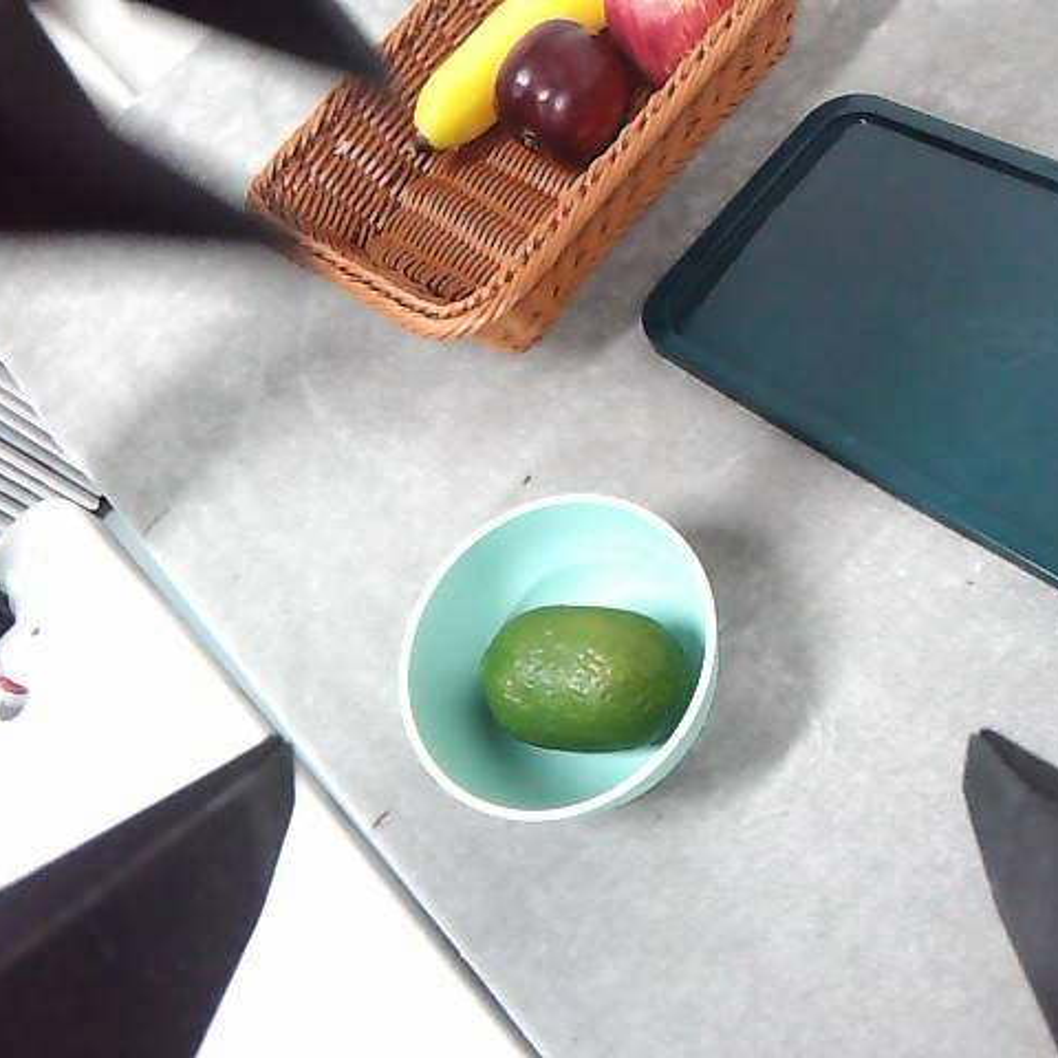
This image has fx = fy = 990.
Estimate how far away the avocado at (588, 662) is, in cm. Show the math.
True size ≈ 5.1 cm
Edge pixels: (588, 607), (588, 752)
Apparent size = 752 − 607 = 145 px
Distance from the camera = focal length × true size / apparent size = 990 × 5.1 / 145 = 34.8 cm
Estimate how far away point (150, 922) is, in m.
0.09
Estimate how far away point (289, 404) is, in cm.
52.6
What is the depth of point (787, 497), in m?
0.41
